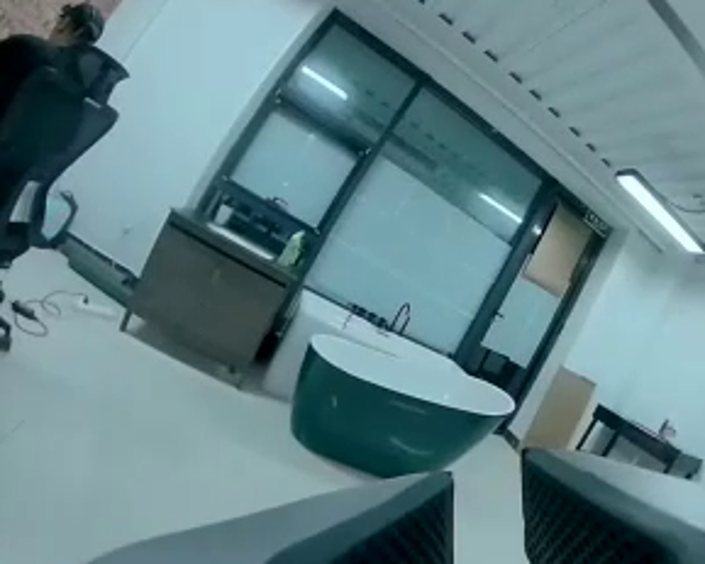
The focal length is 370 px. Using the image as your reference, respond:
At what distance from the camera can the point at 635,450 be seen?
259.1 cm

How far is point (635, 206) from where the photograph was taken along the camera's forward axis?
2886 millimetres

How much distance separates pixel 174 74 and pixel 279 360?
208.6cm

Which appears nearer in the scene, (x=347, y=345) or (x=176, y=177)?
(x=347, y=345)

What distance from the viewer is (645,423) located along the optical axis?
8.681 ft

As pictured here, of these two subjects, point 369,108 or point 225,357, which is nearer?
point 225,357

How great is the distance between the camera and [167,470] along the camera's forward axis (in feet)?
4.423

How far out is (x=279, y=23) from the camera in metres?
2.478

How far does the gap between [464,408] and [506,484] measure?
1.216 metres

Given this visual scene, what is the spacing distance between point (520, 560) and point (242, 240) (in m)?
2.472

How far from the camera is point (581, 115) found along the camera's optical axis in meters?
2.417

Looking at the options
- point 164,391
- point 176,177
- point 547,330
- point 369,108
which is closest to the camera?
point 164,391

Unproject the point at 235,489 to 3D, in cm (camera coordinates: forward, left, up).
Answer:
(142.3, 50.3, -80.3)

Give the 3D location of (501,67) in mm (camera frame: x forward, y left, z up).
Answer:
(2546, -1087, 1763)

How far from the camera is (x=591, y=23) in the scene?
1575 millimetres

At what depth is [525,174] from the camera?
3.189 metres

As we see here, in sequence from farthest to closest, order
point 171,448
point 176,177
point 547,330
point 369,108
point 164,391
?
point 547,330, point 369,108, point 176,177, point 164,391, point 171,448

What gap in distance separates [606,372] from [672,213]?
1.948 m

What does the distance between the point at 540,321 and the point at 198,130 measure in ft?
11.285

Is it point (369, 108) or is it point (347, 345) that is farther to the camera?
point (369, 108)

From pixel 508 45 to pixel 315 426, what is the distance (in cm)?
283.6

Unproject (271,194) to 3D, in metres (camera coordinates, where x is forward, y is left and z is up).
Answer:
(3.014, 0.651, 0.685)

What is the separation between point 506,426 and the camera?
353.2 centimetres
